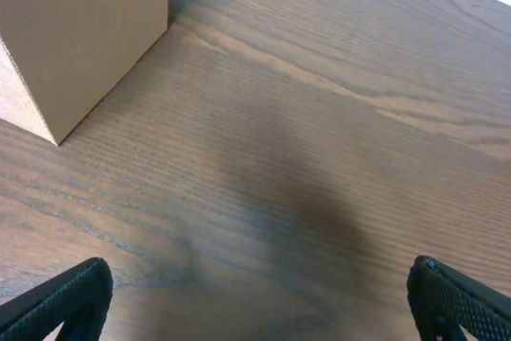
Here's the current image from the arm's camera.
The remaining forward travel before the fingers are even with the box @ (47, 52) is 0.079 metres.
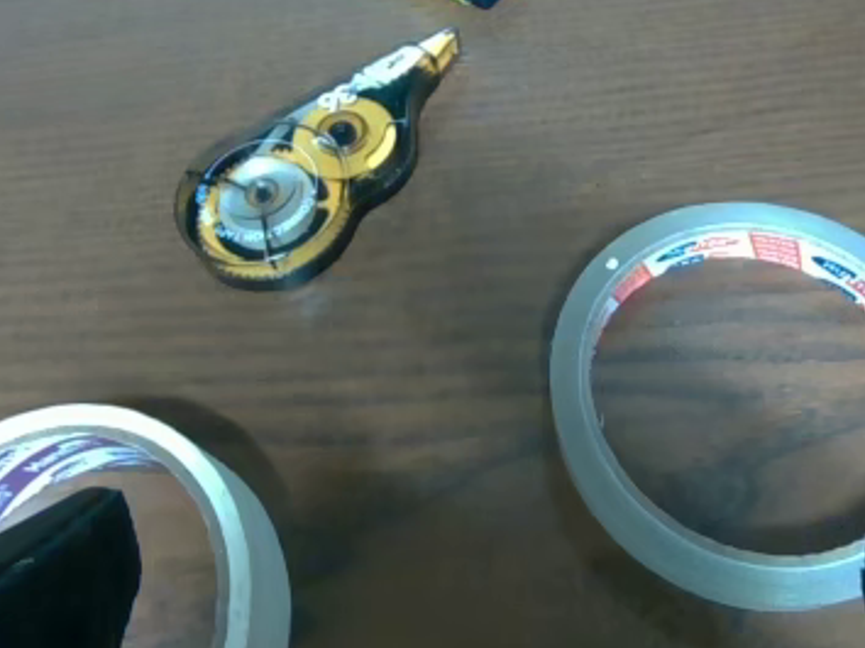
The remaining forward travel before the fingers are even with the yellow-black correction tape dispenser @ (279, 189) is 0.130 metres.
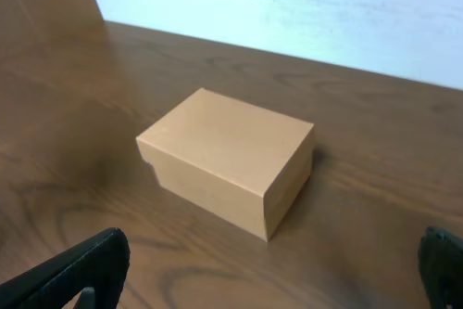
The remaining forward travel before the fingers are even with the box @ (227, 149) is 0.256 metres.
